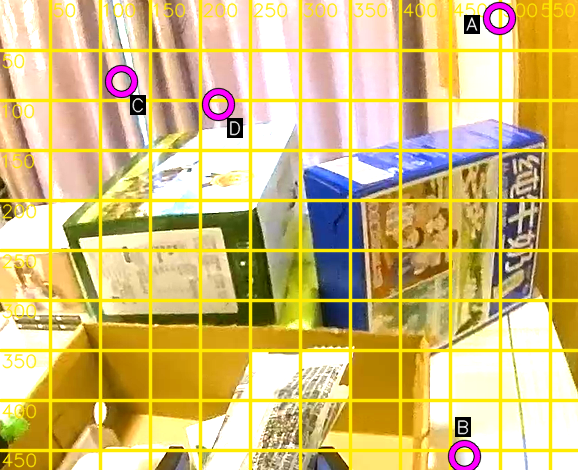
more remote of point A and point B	point A
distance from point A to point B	53 centimeters
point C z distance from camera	143 centimeters
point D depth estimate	146 centimeters
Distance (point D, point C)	29 centimeters
